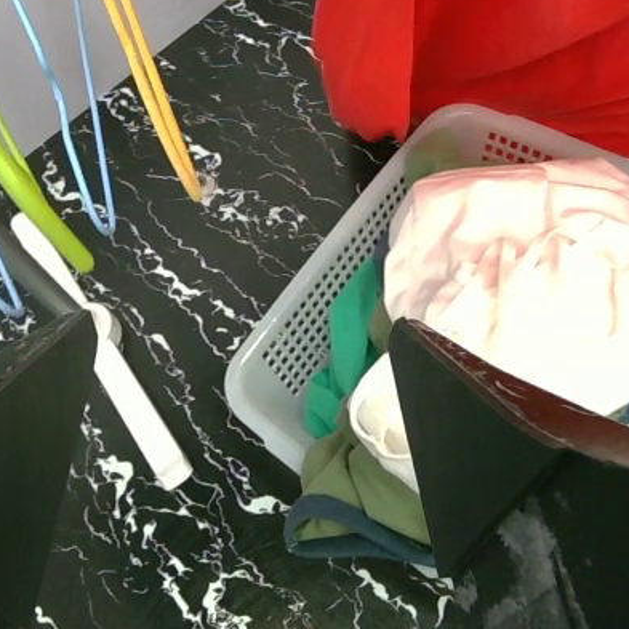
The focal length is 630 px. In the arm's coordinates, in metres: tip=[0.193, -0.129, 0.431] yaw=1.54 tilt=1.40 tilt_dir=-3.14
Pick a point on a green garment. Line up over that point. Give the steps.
Green garment: at (340, 469)
Where the gripper would land: (342, 510)
Error right in the image ≈ -0.001 m
Error up in the image ≈ 0.026 m
Image right, in the arm's axes = (cos(yaw), sin(yaw)) = (cos(1.54), sin(1.54)) = (0.031, 1.000)
Image up, in the arm's axes = (-sin(yaw), cos(yaw)) = (-1.000, 0.031)
Move = error right × image right + error up × image up = -0.001 × (0.031, 1.000) + 0.026 × (-1.000, 0.031) = (-0.026, 0.000) m
New position = tip + move = (0.193, -0.129) + (-0.026, 0.000) = (0.167, -0.129) m
Distance to move = √((-0.026)² + 0.000²) = 0.026 m
Lined up to begin with (within 0.02 m)? 0.026 ≥ 0.02, so no
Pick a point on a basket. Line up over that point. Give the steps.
Basket: at (284, 352)
Where the gripper would land: (342, 510)
Error right in the image ≈ -0.044 m
Error up in the image ≈ 0.132 m
Image right, in the arm's axes = (cos(yaw), sin(yaw)) = (cos(1.54), sin(1.54)) = (0.031, 1.000)
Image up, in the arm's axes = (-sin(yaw), cos(yaw)) = (-1.000, 0.031)
Move = error right × image right + error up × image up = -0.044 × (0.031, 1.000) + 0.132 × (-1.000, 0.031) = (-0.133, -0.040) m
New position = tip + move = (0.193, -0.129) + (-0.133, -0.040) = (0.060, -0.169) m
Distance to move = √((-0.133)² + (-0.040)²) = 0.139 m
Lined up to begin with (within 0.02 m)? 0.139 ≥ 0.02, so no
